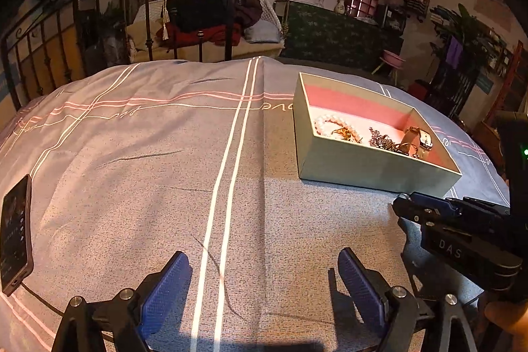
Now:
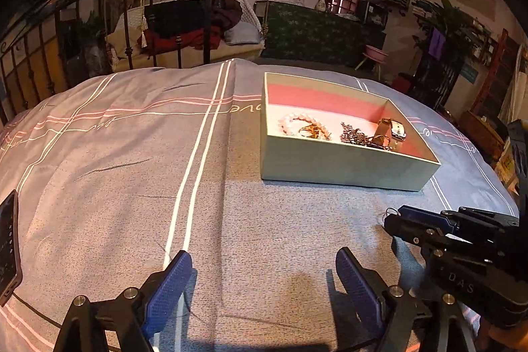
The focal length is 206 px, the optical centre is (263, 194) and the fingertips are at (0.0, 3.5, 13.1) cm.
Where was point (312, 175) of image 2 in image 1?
[347, 177]
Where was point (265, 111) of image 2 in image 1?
[307, 111]
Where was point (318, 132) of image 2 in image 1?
[350, 136]
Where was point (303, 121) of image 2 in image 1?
[334, 124]
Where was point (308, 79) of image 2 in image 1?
[338, 82]
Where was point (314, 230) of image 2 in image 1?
[352, 231]
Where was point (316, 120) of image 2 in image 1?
[347, 124]
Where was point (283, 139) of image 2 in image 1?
[322, 139]
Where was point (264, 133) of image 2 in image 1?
[305, 133]
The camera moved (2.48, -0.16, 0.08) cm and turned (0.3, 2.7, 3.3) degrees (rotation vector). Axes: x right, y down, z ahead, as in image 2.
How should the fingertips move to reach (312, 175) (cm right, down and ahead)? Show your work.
In image 1: (347, 177)
Lens distortion: too large to triangulate
Estimated depth ≈ 17.9 cm
Right of the camera ≈ 4.3 cm
Down from the camera ≈ -1.8 cm
From the fingertips = (right, down, depth) − fingertips = (4.3, -1.8, 17.9) − (0.0, 3.5, 13.1) = (4.3, -5.3, 4.8) cm
Would the fingertips close on that exact spot? no
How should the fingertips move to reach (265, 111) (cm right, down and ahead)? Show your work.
In image 1: (307, 111)
Lens distortion: too large to triangulate
Estimated depth ≈ 17.7 cm
Right of the camera ≈ 0.1 cm
Down from the camera ≈ -7.6 cm
From the fingertips = (right, down, depth) − fingertips = (0.1, -7.6, 17.7) − (0.0, 3.5, 13.1) = (0.1, -11.1, 4.6) cm
Would the fingertips close on that exact spot? no
